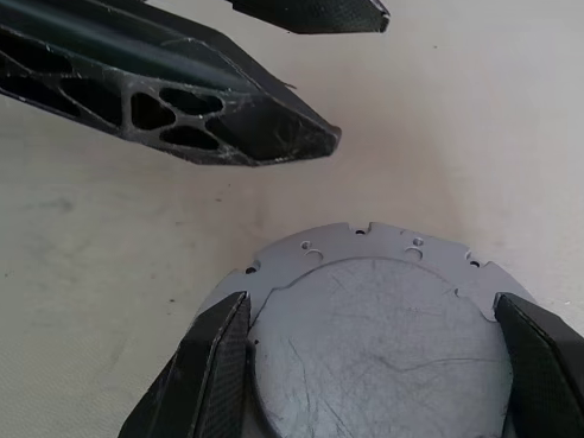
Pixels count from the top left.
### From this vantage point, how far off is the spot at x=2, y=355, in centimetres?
approximately 12.7 centimetres

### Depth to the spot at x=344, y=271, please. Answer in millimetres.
approximately 107 millimetres

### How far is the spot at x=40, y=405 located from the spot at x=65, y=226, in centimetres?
approximately 5.8 centimetres

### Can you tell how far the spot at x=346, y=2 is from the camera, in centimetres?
approximately 13.3 centimetres

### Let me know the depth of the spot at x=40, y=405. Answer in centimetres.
approximately 11.7 centimetres

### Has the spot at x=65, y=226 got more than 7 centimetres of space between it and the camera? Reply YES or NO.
YES

